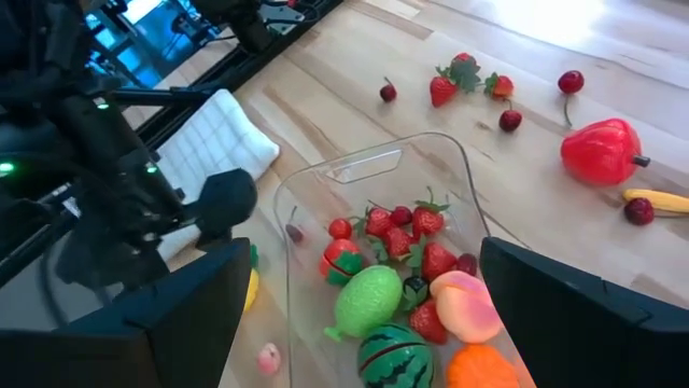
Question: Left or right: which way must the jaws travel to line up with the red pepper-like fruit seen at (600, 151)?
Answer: Right

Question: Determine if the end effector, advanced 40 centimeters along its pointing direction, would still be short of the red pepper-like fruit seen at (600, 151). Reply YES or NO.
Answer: NO

